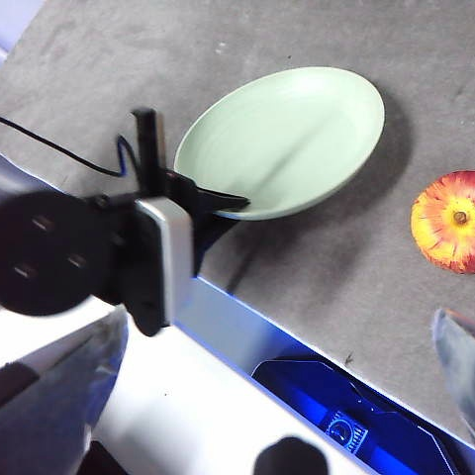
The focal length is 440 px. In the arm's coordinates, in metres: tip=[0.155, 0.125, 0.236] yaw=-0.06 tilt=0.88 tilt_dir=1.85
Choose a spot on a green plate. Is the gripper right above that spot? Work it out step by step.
Green plate: at (288, 138)
Spot straight below the gripper: (400, 397)
Gap right in the image: about -0.082 m
Gap up in the image: about 0.246 m
Image right, in the arm's axes = (cos(yaw), sin(yaw)) = (cos(-0.06), sin(-0.06)) = (0.998, -0.060)
Image up, in the arm's axes = (-sin(yaw), cos(yaw)) = (0.060, 0.998)
Move = gap right * image right + gap up * image up = -0.082 * (0.998, -0.060) + 0.246 * (0.060, 0.998) = (-0.067, 0.250) m
Target = tip + move = (0.155, 0.125) + (-0.067, 0.250) = (0.088, 0.375) m
Distance to move = sqrt((-0.067)^2 + 0.250^2) = 0.259 m
Lined up (within 0.02 m)? 0.259 >= 0.02, so no
